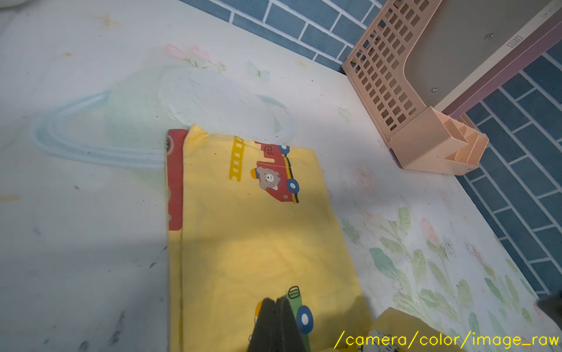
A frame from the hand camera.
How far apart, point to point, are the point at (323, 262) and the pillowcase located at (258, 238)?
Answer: approx. 73 millimeters
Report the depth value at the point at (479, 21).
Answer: approx. 311 millimeters
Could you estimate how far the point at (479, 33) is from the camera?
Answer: approx. 311 millimeters
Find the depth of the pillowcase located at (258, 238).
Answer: approx. 179 millimeters
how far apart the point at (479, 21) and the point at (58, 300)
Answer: approx. 576 millimeters
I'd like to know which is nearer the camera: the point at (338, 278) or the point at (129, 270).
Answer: the point at (129, 270)
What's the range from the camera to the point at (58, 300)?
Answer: approx. 112 millimeters
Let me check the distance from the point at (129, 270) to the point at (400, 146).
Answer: approx. 450 millimeters
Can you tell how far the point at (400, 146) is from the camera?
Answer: approx. 391 millimeters
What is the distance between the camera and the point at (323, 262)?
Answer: approx. 200 millimeters
